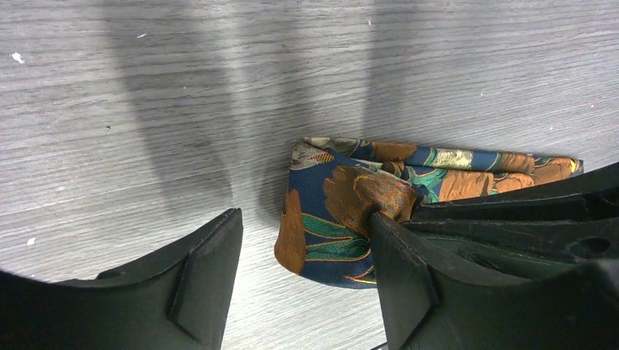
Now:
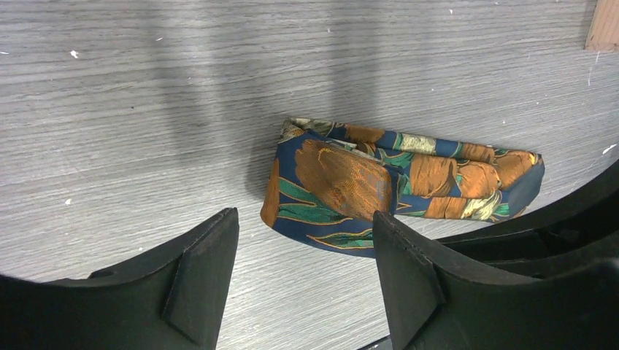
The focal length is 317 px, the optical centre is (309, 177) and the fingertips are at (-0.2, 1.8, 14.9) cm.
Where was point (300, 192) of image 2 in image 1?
[333, 229]
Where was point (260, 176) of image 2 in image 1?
[273, 200]
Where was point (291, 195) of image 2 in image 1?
[322, 234]
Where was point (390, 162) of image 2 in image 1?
[419, 182]
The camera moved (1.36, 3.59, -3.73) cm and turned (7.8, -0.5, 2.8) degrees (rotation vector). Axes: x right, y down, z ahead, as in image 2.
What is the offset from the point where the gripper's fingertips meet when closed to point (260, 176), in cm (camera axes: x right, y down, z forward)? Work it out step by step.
Match in image 1: (273, 200)
Lens distortion: small
Without the rotation = (273, 200) rotated by (-7.8, 0.5, -2.8) degrees = (277, 246)
Disparity in y = 246 - 176 = 70 px
Pixels from centre = 246 - 177 = 69 px
Depth = (focal length * move down - pixels from centre * move ahead) / disparity = (317 * 3.59 - 69 * (-3.73)) / 70 = (1138.03 - (-257.37)) / 70 = 1395.4 / 70 = 19.9 cm
Right of the camera = (x - centre x) * depth / focal length = (260 - 309) * 19.9 / 317 = -3.1 cm
Down from the camera = (y - centre y) * depth / focal length = (176 - 177) * 19.9 / 317 = -0.1 cm
From the fingertips = (right, down, depth) - fingertips = (-3.1, -0.1, 19.9) - (-0.2, 1.8, 14.9) = (-2.9, -1.9, 5.0) cm
Would closing now pinch that exact spot? no
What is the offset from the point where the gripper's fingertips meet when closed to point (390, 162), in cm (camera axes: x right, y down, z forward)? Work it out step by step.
Match in image 1: (419, 182)
Lens distortion: small
Without the rotation = (419, 182) rotated by (-7.8, 0.5, -2.8) degrees = (424, 220)
Disparity in y = 220 - 162 = 58 px
Pixels from centre = 220 - 177 = 43 px
Depth = (focal length * move down - pixels from centre * move ahead) / disparity = (317 * 3.59 - 43 * (-3.73)) / 58 = (1138.03 - (-160.39)) / 58 = 1298.42 / 58 = 22.4 cm
Right of the camera = (x - centre x) * depth / focal length = (390 - 309) * 22.4 / 317 = 5.7 cm
Down from the camera = (y - centre y) * depth / focal length = (162 - 177) * 22.4 / 317 = -1.1 cm
From the fingertips = (right, down, depth) - fingertips = (5.7, -1.1, 22.4) - (-0.2, 1.8, 14.9) = (5.9, -2.9, 7.5) cm
Would closing now pinch that exact spot? no
